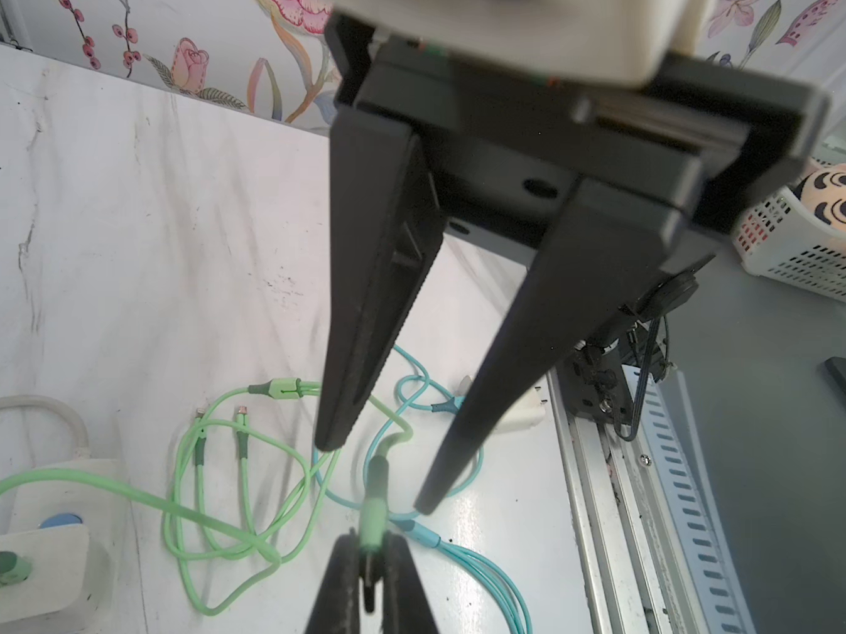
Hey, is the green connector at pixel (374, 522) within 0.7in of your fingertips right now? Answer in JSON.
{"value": true}

